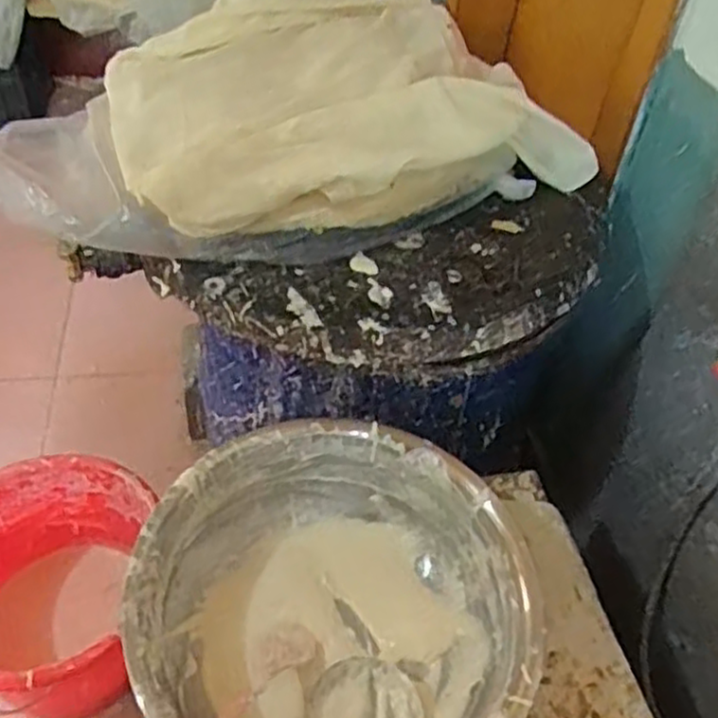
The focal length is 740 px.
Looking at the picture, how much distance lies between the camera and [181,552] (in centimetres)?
78.0

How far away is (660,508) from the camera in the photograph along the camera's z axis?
38.66 inches

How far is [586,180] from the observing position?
0.988m

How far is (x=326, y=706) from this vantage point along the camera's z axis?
2.424 ft

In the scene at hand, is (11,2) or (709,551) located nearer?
(709,551)

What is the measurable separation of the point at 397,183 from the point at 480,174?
0.478 feet

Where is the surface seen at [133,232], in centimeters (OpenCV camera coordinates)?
(-25.8, -14.4, 83.6)

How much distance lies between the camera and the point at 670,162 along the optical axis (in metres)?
0.963

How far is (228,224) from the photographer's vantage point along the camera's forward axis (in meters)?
0.821

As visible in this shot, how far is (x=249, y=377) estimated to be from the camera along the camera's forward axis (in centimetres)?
103.0

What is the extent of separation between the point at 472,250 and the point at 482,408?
0.733 feet

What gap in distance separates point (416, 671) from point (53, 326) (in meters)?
1.288

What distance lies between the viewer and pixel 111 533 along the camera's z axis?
4.450 feet

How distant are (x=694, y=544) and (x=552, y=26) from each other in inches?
55.61

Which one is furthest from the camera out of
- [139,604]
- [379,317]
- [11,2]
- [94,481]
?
[11,2]

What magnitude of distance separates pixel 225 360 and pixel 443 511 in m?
0.385

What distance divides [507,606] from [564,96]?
161.2cm

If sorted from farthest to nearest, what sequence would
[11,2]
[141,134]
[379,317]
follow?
[11,2]
[141,134]
[379,317]

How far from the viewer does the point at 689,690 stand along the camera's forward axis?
0.915 m

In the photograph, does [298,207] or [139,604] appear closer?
[139,604]

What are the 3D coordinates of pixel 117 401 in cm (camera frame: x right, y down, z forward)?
(-60.2, 10.5, 183.8)

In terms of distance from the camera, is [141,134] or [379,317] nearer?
[379,317]

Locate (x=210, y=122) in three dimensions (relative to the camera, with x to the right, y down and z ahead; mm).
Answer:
(-176, -280, 866)
